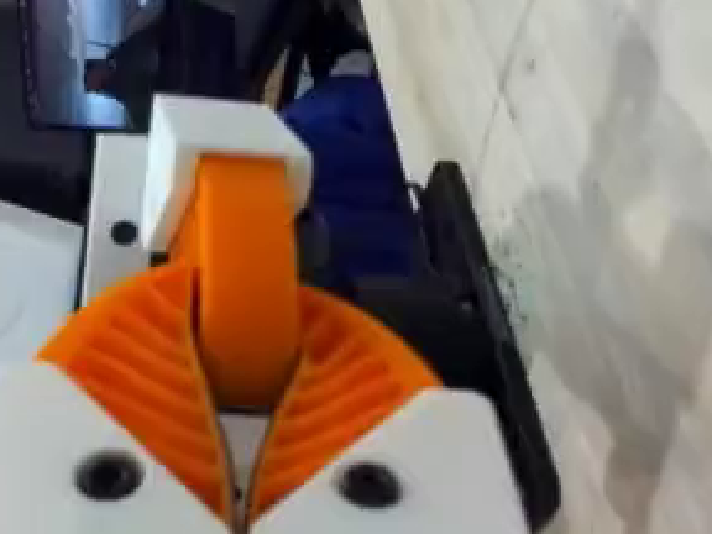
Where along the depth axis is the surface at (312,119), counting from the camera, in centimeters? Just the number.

150.8

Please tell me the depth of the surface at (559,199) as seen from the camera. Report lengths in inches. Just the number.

15.6

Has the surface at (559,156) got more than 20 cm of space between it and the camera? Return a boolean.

true

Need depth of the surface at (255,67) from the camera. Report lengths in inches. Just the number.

44.9

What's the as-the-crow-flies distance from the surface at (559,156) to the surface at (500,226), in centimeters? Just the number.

6.4

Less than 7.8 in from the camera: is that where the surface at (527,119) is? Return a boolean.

false

